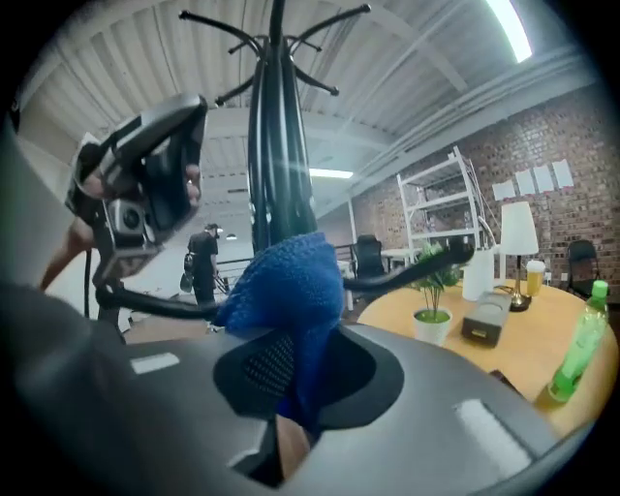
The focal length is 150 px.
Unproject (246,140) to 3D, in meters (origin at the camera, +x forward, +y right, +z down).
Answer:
(2.104, -1.166, -1.828)

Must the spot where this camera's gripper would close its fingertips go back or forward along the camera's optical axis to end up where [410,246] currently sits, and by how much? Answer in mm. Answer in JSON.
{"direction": "forward", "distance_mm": 1915}

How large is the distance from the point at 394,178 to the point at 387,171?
274mm

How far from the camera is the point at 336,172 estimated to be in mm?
2614

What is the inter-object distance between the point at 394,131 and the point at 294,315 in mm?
3320

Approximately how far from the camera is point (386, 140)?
212.3 cm

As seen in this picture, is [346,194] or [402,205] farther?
[346,194]

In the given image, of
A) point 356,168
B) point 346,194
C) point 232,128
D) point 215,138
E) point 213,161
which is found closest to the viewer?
point 232,128

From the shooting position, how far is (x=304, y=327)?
8.1 centimetres

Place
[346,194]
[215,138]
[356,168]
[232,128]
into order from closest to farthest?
[232,128], [215,138], [356,168], [346,194]

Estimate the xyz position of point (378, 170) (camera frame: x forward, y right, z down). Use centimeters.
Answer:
(305.5, 152.1, -175.2)

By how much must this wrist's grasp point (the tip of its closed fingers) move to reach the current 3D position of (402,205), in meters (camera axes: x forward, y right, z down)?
(2.539, 1.809, -0.858)

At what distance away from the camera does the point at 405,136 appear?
1774mm

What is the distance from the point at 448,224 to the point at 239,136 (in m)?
3.704

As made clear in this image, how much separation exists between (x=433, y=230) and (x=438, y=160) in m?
1.271

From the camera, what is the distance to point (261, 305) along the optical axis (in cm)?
8.0

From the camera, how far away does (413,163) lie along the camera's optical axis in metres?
2.224

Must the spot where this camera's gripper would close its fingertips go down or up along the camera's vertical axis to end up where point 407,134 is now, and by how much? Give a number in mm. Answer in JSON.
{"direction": "up", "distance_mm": 1807}

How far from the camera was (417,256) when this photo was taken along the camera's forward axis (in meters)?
2.195

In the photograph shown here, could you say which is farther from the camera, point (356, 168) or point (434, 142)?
point (356, 168)

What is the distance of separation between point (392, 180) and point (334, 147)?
1.397 metres

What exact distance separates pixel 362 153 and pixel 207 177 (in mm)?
3687

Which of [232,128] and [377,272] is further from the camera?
[377,272]

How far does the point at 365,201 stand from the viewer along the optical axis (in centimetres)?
363.8

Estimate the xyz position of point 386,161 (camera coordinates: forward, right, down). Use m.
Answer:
(2.559, 1.476, -1.716)

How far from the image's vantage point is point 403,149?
211.7cm

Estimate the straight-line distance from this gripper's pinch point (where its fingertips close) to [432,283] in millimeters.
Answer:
348
